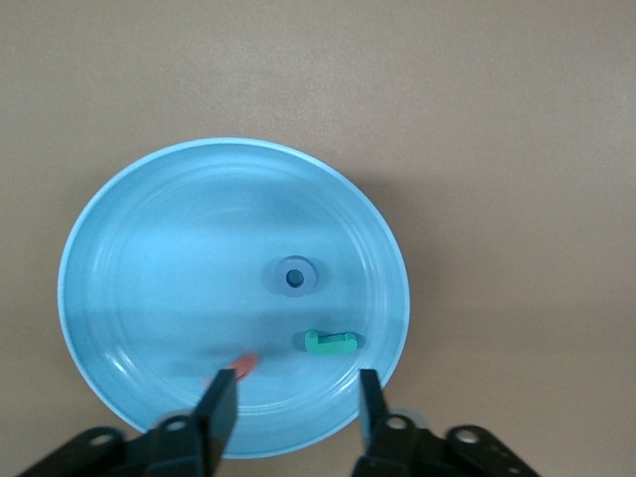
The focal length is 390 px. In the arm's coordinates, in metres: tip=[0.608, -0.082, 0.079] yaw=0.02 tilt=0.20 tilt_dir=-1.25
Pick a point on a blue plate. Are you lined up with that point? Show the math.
Blue plate: pixel (149, 257)
Going straight down, the gripper lands at: (296, 306)
Offset right in the picture ≈ -0.085 m
Offset up in the picture ≈ 0.037 m
Picture right, in the arm's axes = (cos(yaw), sin(yaw)) = (cos(0.02), sin(0.02)) = (1.000, 0.020)
Picture up, in the arm's axes = (-sin(yaw), cos(yaw)) = (-0.020, 1.000)
Move = offset right · picture right + offset up · picture up = -0.085 · (1.000, 0.020) + 0.037 · (-0.020, 1.000) = (-0.086, 0.035) m
Goal = tip + move = (0.608, -0.082) + (-0.086, 0.035) = (0.522, -0.047) m
Distance to move = √((-0.086)² + 0.035²) = 0.093 m
Lined up (within 0.02 m)? 0.093 ≥ 0.02, so no
